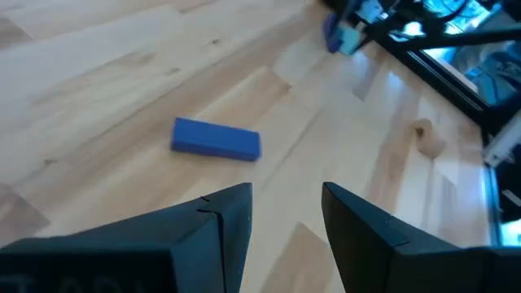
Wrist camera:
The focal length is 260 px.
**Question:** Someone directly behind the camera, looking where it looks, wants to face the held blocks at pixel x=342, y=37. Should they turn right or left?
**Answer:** right

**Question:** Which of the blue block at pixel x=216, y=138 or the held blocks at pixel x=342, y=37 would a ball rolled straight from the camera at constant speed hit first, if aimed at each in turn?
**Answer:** the blue block

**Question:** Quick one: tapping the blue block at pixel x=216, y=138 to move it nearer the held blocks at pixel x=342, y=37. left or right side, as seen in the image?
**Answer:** left

